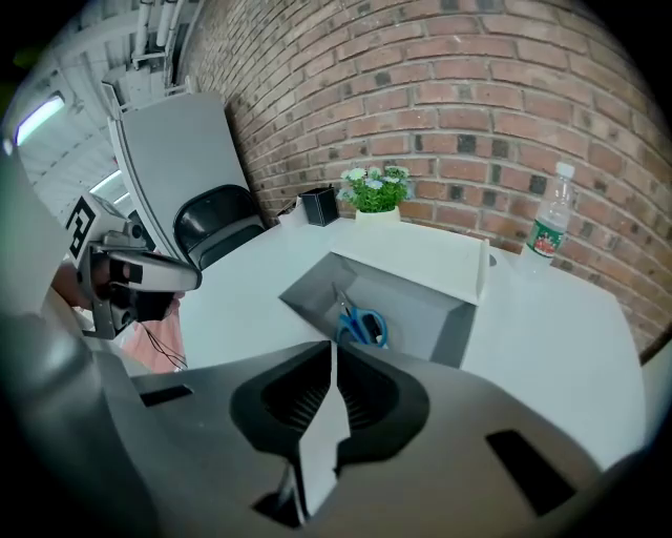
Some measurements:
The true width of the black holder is 0.111 m.
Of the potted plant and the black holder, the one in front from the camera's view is the potted plant.
